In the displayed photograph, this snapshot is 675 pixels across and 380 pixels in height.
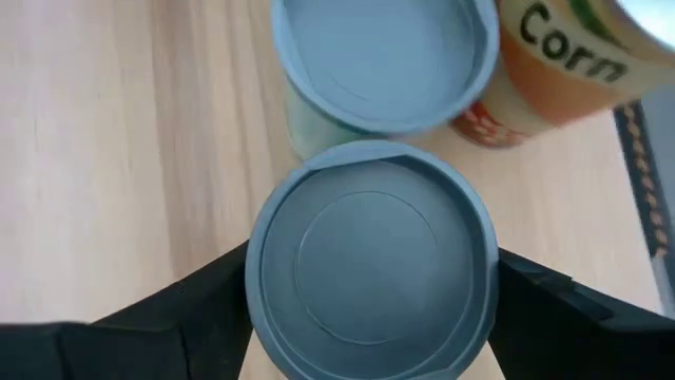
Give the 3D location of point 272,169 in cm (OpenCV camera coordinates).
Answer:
(-4.0, -1.4, 21.6)

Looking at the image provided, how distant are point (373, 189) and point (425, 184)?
0.047ft

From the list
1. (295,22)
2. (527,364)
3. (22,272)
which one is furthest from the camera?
(22,272)

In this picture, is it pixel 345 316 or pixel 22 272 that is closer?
pixel 345 316

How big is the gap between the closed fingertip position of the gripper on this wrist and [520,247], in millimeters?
115

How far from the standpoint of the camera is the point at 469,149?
18.5 cm

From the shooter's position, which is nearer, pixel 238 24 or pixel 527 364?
pixel 527 364

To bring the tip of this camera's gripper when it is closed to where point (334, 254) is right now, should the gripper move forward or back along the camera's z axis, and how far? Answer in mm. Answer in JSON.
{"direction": "back", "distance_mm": 20}

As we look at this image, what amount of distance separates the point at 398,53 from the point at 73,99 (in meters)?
0.211

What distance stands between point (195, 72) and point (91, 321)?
161mm

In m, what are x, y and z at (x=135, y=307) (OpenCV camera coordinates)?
(-0.037, 0.021, 0.063)

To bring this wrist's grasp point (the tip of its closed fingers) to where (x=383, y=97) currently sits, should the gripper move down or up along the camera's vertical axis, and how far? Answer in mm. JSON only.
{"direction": "up", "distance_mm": 46}

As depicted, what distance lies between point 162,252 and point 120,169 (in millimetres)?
57

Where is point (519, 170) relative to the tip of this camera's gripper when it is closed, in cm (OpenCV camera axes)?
(9.0, -3.0, 7.8)

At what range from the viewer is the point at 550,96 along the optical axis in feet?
0.421

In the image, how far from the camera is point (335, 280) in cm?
8.9

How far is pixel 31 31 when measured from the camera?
21.1 centimetres

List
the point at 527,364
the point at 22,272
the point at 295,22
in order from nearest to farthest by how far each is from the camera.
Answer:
the point at 527,364 → the point at 295,22 → the point at 22,272

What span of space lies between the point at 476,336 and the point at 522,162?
0.436 feet

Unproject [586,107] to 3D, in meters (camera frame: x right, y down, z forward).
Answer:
(0.094, -0.031, 0.126)

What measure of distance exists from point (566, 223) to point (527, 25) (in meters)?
0.120

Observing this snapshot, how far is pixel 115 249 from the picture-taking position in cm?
20.1

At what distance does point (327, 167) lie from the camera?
0.087 m

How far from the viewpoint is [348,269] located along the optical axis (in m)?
0.090

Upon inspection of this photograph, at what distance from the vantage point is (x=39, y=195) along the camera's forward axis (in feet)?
0.658

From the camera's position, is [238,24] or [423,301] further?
[238,24]

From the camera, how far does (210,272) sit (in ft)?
0.257
